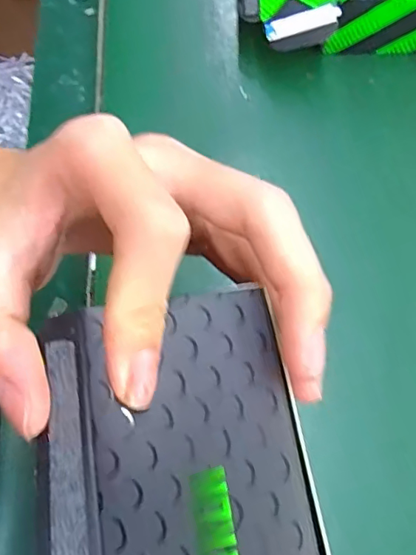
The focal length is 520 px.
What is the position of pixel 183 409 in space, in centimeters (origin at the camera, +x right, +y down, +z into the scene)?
(-0.7, 3.4, 13.9)

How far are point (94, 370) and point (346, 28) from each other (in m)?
0.321

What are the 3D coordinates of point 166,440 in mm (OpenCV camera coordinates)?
(-11, 41, 135)

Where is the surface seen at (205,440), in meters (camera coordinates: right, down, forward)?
(-0.001, 0.041, 0.138)

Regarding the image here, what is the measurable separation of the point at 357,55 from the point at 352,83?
0.022 meters

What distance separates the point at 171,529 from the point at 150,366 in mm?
39

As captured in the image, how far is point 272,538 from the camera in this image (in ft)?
0.439

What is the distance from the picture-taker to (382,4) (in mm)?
338

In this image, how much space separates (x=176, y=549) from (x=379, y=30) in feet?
1.156

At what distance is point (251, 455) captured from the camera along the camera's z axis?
13.9 centimetres

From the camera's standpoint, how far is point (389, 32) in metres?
0.360

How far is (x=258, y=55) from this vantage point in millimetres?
383

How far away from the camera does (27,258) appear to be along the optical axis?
161 millimetres

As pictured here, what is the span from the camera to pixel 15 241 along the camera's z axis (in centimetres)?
16.1

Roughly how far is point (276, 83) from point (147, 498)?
1.074ft

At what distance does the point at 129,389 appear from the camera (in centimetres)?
13.1

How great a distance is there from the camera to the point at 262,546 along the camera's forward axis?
0.435ft
